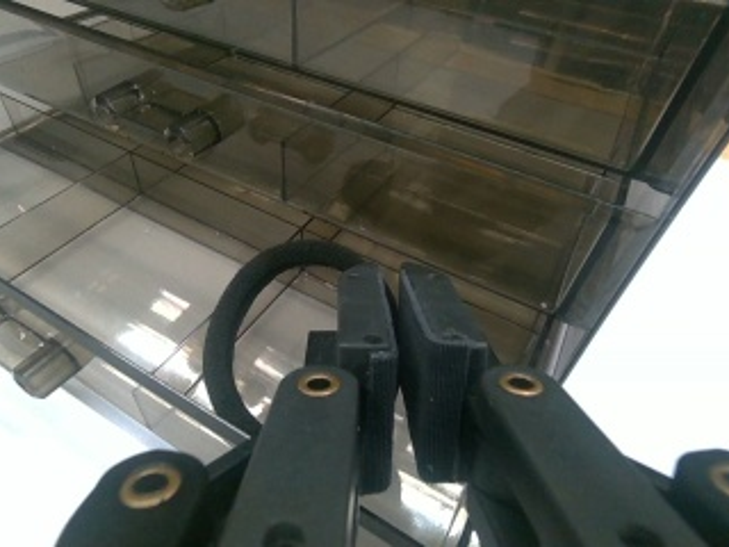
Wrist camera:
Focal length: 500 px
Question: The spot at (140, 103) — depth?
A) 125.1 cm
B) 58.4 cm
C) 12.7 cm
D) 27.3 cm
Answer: C) 12.7 cm

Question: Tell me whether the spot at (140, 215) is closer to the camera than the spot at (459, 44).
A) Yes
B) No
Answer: B) No

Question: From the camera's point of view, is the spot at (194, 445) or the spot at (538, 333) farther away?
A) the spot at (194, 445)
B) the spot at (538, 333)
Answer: B) the spot at (538, 333)

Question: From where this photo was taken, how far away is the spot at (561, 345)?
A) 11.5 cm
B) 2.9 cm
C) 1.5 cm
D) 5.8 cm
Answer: A) 11.5 cm

